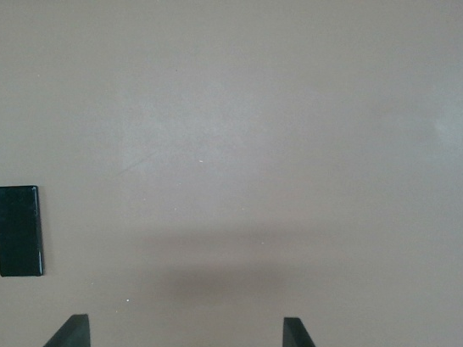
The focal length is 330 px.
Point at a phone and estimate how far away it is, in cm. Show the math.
Pixel: (16, 203)
Edge pixels: (15, 186), (22, 276)
Apparent size = √((22 − 15)² + (276 − 186)²) = 90 px
Real size ≈ 15.6 cm
Depth = focal length × real size / apparent size = 330 × 15.6 / 90 = 57.2 cm
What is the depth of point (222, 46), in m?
0.546
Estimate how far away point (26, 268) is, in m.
0.567
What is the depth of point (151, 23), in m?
0.540
